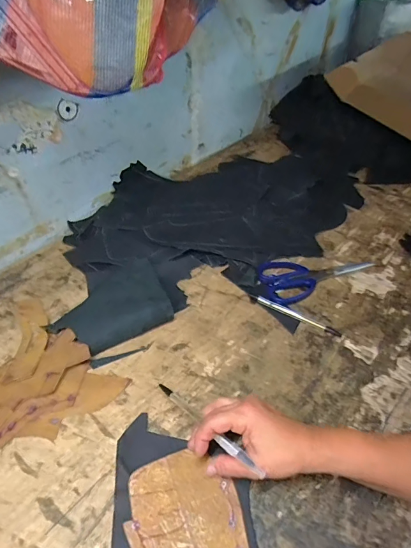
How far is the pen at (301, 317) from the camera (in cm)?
53.0
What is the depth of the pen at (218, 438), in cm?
39.0
